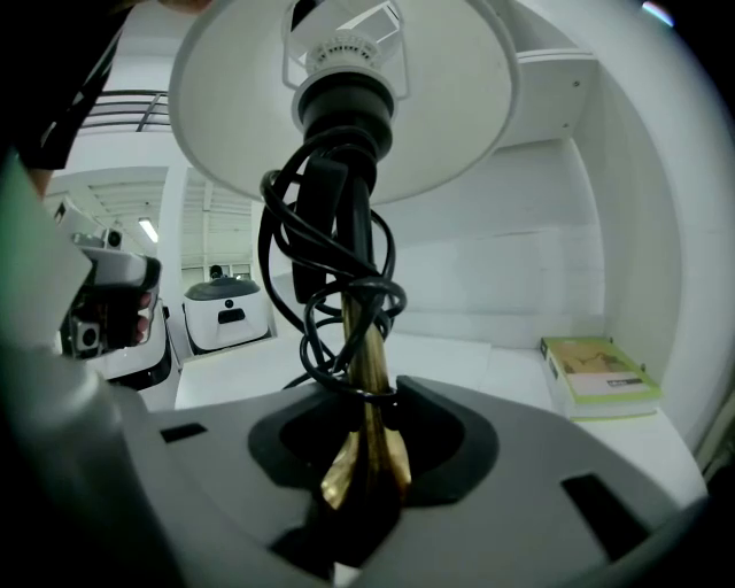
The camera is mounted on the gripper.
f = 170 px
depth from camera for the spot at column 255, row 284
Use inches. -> Roughly 43.5 in
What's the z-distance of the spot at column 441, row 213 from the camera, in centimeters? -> Roughly 43.1 cm
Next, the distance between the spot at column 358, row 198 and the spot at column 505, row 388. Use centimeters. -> Roughly 33.7 cm
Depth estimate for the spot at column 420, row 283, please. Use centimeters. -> Roughly 49.2 cm
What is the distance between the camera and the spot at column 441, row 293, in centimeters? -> Roughly 45.5 cm
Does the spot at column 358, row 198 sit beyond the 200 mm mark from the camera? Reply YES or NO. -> NO
